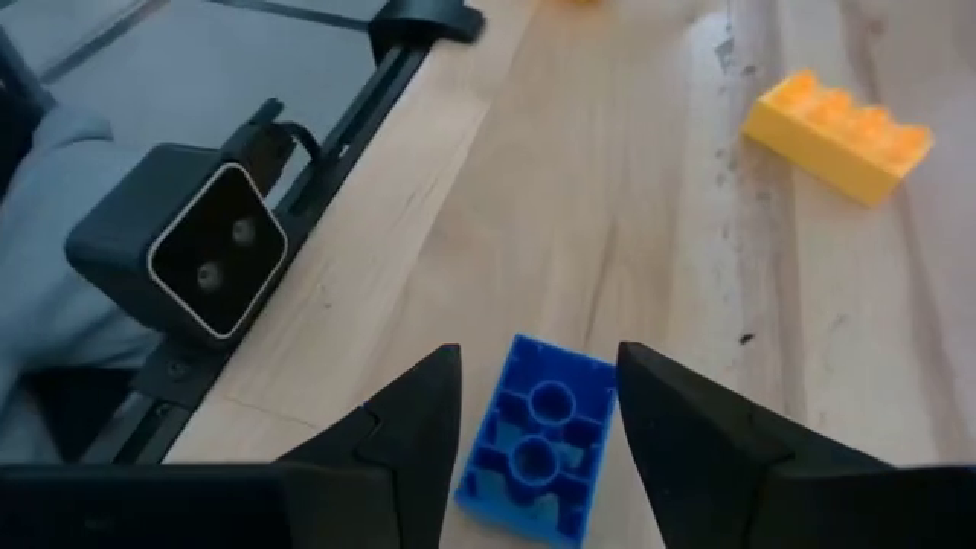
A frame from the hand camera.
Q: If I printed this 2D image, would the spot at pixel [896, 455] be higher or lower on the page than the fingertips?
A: lower
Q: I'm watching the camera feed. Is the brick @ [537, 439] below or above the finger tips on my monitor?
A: below
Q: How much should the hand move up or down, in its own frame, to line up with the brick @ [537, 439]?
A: down 1.1in
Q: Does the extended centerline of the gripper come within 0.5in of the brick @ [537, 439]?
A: no
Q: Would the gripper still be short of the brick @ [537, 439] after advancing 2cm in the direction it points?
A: no
